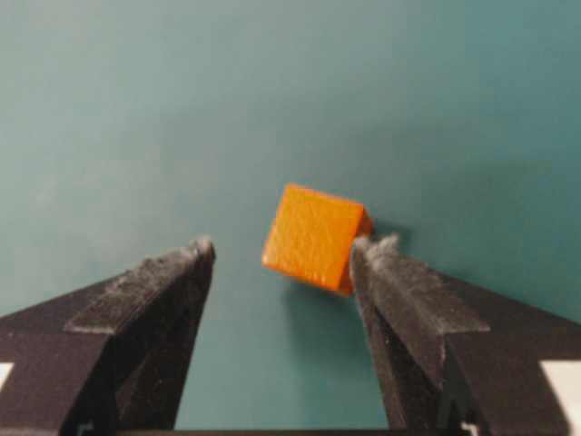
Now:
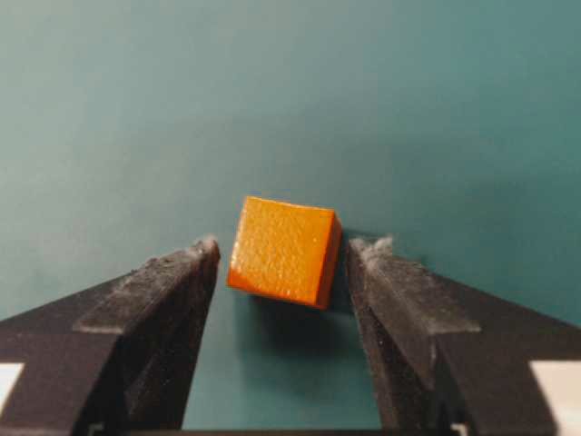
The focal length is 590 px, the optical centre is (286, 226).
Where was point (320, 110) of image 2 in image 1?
[341, 111]
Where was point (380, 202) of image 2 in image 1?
[398, 193]
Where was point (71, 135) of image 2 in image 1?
[119, 140]
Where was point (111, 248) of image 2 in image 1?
[155, 239]
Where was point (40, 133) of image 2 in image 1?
[92, 139]
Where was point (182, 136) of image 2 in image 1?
[218, 138]
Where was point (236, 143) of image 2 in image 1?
[266, 143]
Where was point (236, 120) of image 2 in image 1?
[266, 122]
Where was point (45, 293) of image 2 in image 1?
[97, 281]
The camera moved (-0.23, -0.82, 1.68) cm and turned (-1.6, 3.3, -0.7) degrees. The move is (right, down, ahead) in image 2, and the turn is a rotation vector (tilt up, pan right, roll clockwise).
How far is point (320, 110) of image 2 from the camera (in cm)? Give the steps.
In image 1: (341, 111)
Lens distortion: small
Without the rotation = (341, 111) rotated by (1.6, -3.3, 0.7) degrees = (309, 95)
Shift in y = 95 - 110 = -15 px
Pixels from centre = 95 - 226 = -131 px
Depth = (focal length × move down - pixels from centre × move ahead) / shift = (590 × (-0.82) - (-131) × 1.68) / (-15) = (-483.8 - (-220.08)) / (-15) = -263.72 / (-15) = 17.6 cm
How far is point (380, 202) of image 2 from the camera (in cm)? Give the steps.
In image 1: (398, 193)
Lens distortion: small
Without the rotation = (398, 193) rotated by (1.6, -3.3, 0.7) degrees = (364, 178)
Shift in y = 178 - 202 = -24 px
Pixels from centre = 178 - 226 = -48 px
Depth = (focal length × move down - pixels from centre × move ahead) / shift = (590 × (-0.82) - (-48) × 1.68) / (-24) = (-483.8 - (-80.64)) / (-24) = -403.16 / (-24) = 16.8 cm
